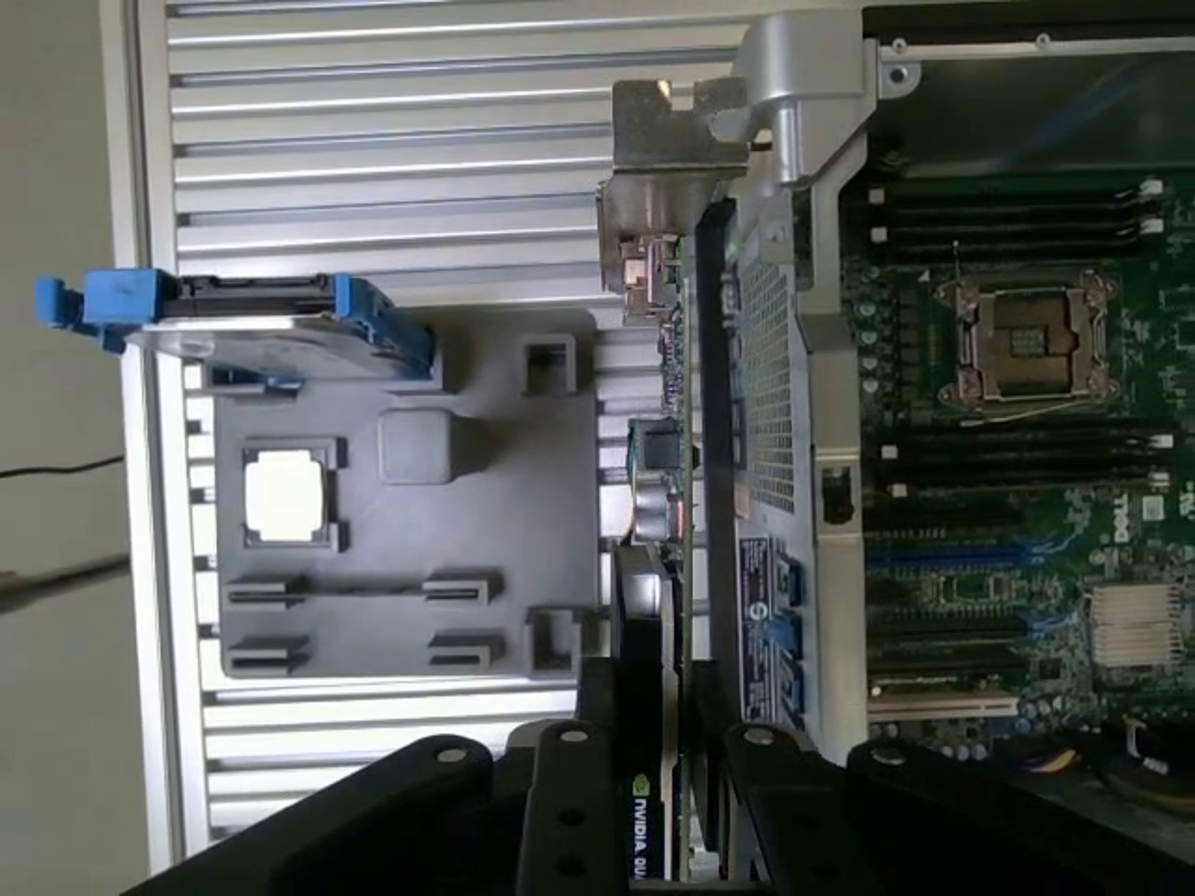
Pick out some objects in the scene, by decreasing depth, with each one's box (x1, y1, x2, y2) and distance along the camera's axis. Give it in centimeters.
gray plastic tray: [215, 310, 599, 678], 41.7 cm
green computer motherboard: [844, 172, 1195, 758], 39.8 cm

